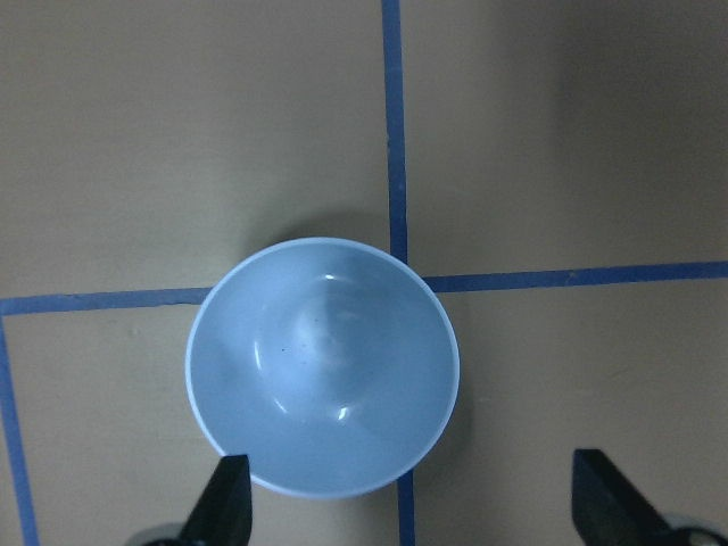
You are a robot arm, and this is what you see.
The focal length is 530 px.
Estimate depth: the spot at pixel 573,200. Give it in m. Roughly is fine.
It's about 0.30 metres away.
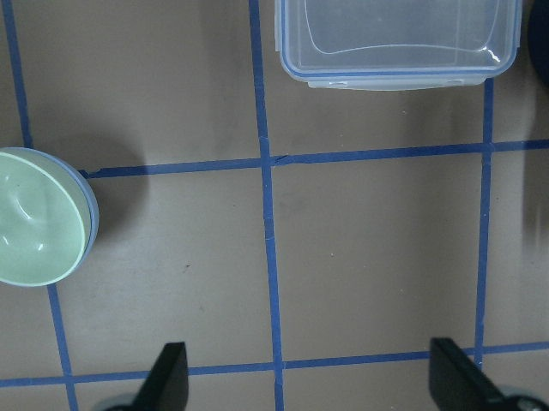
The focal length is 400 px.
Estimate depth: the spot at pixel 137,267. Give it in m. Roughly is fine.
It's about 0.44 metres away.
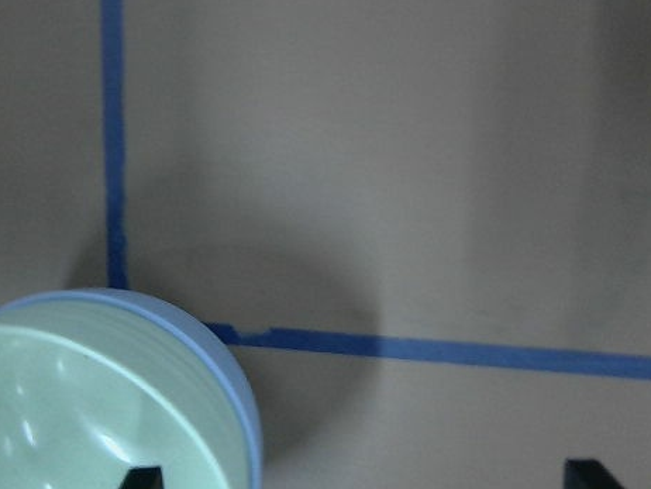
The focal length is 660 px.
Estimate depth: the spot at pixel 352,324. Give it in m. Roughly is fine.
It's about 0.28 metres away.
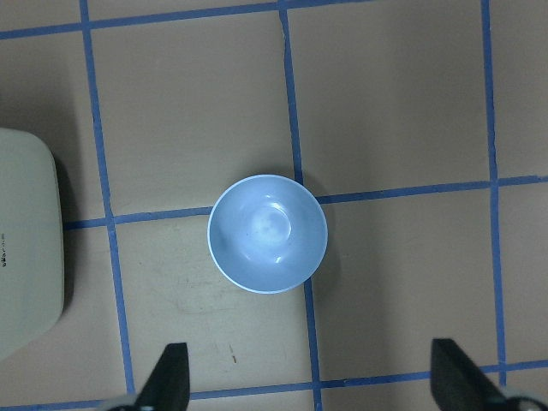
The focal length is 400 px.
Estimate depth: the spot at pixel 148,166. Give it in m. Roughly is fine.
It's about 0.49 metres away.
